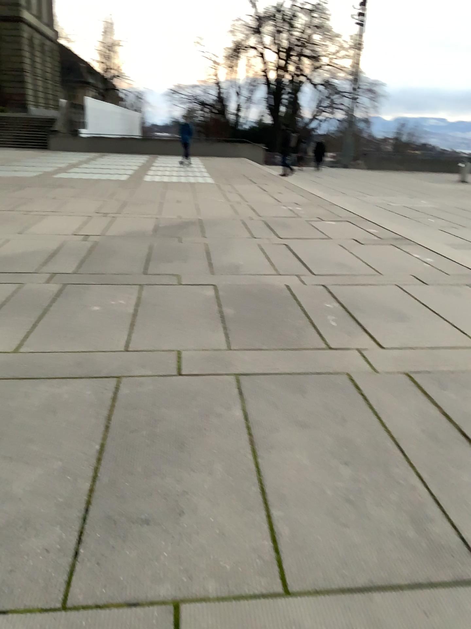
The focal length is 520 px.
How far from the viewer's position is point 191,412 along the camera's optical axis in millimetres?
2900

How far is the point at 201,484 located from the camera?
2.31 metres

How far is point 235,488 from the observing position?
2.28 m

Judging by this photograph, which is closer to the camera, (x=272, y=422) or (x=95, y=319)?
(x=272, y=422)

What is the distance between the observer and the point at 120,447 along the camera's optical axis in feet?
8.36

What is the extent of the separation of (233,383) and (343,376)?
0.74 metres

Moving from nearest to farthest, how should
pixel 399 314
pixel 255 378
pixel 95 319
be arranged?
pixel 255 378, pixel 95 319, pixel 399 314

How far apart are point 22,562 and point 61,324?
95.6 inches

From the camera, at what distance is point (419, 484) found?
2.37 meters

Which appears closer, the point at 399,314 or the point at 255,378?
the point at 255,378

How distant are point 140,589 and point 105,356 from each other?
1.98m

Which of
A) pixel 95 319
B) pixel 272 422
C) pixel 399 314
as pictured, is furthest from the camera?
pixel 399 314

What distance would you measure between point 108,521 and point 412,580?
45.7 inches

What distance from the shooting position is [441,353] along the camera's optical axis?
12.4ft

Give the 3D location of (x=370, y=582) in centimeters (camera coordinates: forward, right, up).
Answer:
(183, 48, -96)

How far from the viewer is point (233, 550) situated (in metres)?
1.95

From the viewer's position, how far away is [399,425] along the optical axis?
2838mm

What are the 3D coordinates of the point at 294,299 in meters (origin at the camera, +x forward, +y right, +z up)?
(4.79, 0.55, 0.07)

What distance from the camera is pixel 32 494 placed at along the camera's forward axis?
2.21 m

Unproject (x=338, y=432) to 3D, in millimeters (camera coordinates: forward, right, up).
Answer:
(2750, 550, -659)

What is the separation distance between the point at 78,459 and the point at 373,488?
1.36m

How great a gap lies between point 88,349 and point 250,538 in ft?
6.77
